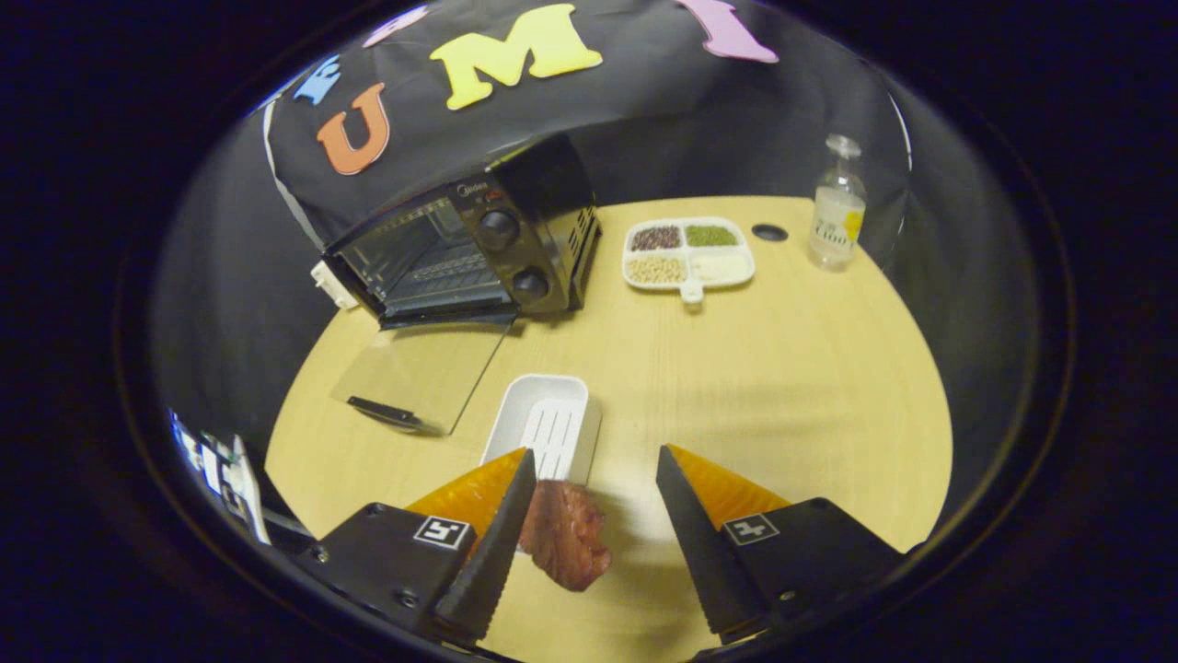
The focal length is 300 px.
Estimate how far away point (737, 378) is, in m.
0.237
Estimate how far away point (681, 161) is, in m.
0.492
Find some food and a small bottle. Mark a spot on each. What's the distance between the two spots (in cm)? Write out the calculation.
Food: at (652, 270), depth ~ 33.6 cm
Small bottle: at (828, 240), depth ~ 25.9 cm
Gap in the image plane ~ 22.3 cm
Depth gap = 33.6 - 25.9 = 7.7 cm
Total distance = sqrt(gap in the image plane**2 + depth gap**2) = sqrt(22.3**2 + 7.7**2) = 23.6 cm
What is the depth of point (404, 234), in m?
0.422
